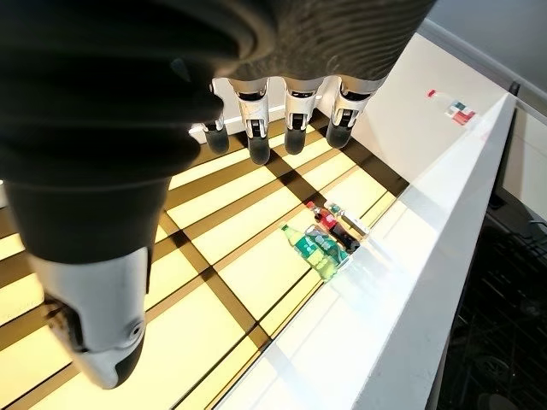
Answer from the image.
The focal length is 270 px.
[request] The surface at (391, 53) is how far from the camera? No need to be exact.
[reply] 3 in
[request] I'd like to know which is nearer the camera: the surface at (316, 206) or the surface at (128, 206).
[reply] the surface at (128, 206)
[request] camera to the surface at (353, 43) distance pls
No need to be exact.
[reply] 3 in
